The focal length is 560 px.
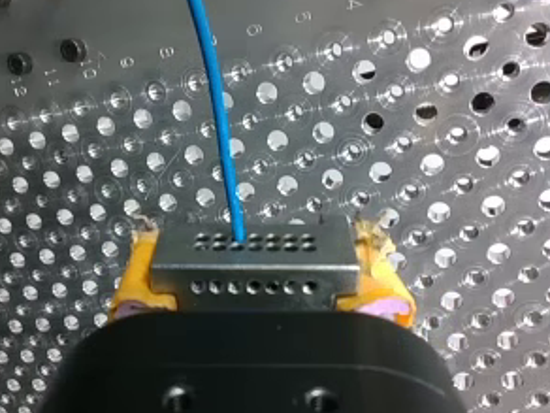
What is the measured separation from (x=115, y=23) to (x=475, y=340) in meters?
0.209

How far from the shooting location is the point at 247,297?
4.52 inches

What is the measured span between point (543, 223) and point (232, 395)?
0.189m

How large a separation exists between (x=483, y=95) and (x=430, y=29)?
3.1cm

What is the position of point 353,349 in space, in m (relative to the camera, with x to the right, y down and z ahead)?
(0.011, 0.020, 0.080)

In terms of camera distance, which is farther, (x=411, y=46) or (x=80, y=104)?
(x=80, y=104)

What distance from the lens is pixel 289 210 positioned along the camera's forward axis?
0.253 m

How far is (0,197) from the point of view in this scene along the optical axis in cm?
29.5

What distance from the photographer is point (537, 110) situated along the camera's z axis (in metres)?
0.211

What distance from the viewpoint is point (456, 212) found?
23.3 cm

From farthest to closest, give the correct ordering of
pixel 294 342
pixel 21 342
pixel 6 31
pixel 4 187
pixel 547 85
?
pixel 21 342
pixel 4 187
pixel 6 31
pixel 547 85
pixel 294 342

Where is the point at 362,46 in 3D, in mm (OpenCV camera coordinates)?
(33, -61, 219)

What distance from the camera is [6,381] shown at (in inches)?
13.71

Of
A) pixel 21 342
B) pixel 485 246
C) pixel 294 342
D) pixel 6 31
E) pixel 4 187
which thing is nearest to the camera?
pixel 294 342

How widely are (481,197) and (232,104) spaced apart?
4.27 inches

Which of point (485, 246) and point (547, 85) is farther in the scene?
point (485, 246)

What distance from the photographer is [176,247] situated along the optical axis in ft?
0.390

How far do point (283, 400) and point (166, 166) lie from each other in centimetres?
20.2

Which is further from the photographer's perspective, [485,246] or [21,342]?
[21,342]

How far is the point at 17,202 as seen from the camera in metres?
0.295

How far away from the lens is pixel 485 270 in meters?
0.239

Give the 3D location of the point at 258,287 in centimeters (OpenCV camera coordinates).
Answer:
(-0.3, 1.7, 11.4)

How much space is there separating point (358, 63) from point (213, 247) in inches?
5.11
